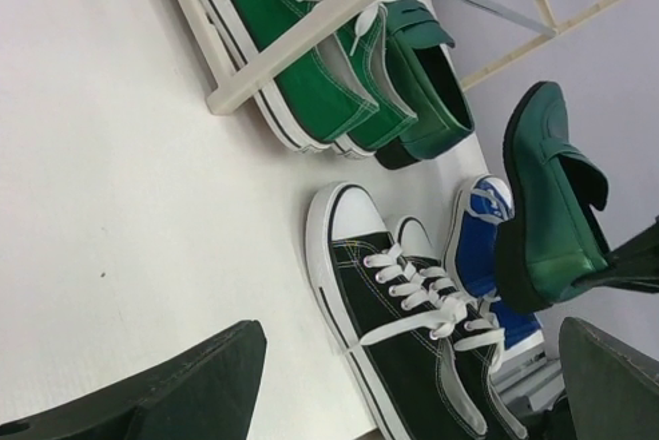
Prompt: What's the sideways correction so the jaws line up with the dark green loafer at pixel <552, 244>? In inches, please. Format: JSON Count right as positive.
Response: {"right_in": 5.1}

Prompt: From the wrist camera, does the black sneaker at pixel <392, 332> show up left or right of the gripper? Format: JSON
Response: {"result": "left"}

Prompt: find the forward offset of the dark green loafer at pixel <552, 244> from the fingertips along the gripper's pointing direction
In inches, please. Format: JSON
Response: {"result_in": 9.6}

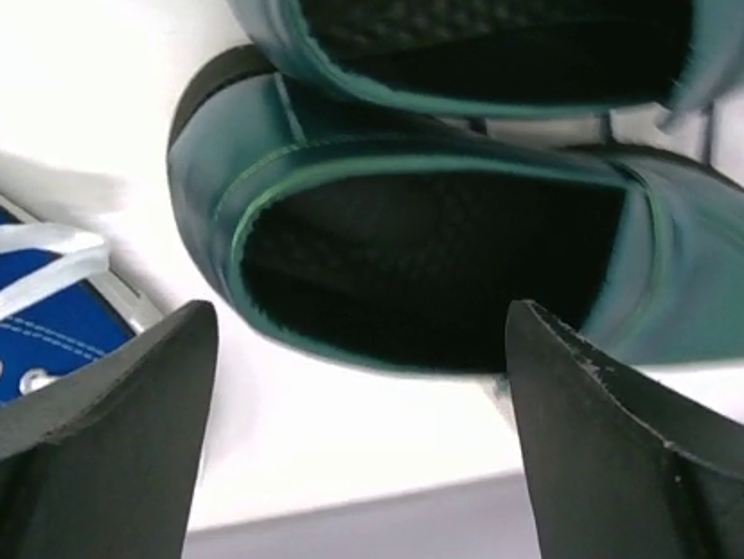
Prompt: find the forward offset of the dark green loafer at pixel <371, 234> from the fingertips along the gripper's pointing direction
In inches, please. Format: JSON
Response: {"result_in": 3.2}

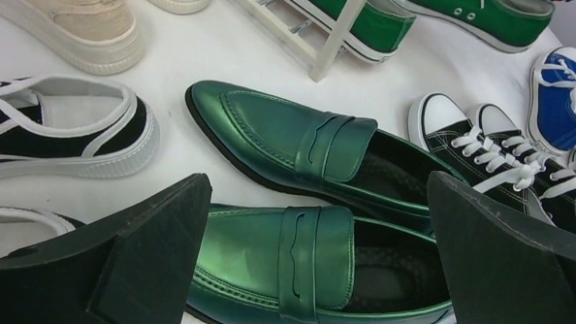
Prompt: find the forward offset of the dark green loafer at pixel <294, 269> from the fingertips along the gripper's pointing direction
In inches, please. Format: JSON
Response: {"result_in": 1.1}

